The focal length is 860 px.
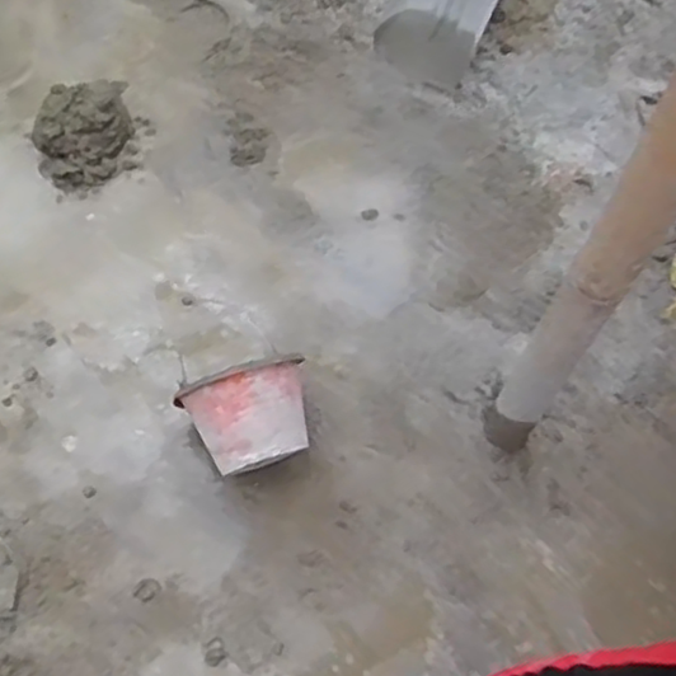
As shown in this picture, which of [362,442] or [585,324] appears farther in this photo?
[362,442]

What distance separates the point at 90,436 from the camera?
1487 mm

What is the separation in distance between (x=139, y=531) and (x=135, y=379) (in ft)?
0.909

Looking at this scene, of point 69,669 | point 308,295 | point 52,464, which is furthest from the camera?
point 308,295

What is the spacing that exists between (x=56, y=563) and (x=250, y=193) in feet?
2.628

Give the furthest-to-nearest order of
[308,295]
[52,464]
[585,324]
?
[308,295], [52,464], [585,324]

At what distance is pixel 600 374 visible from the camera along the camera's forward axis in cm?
158.8

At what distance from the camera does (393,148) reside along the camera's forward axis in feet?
5.845

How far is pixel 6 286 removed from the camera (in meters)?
1.608

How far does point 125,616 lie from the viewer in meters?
1.357

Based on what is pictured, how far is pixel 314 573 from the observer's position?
1.405 metres

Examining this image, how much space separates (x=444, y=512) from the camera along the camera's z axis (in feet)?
4.760

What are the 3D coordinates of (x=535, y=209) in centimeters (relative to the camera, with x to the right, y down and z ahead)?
(38.2, -25.0, 173.1)

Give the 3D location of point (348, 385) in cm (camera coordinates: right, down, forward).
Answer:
(1.8, 8.7, 155.6)

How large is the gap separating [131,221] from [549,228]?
2.671ft

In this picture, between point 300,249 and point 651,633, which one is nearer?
point 651,633

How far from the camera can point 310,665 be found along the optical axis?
1.339 meters

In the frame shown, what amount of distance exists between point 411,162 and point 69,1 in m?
0.852

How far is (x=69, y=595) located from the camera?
135.9 centimetres

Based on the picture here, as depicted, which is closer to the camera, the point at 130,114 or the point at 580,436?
the point at 580,436

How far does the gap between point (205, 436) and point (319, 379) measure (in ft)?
0.881

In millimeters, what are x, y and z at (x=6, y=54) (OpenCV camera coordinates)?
(-716, -615, 1829)

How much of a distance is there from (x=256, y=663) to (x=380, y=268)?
0.762 m
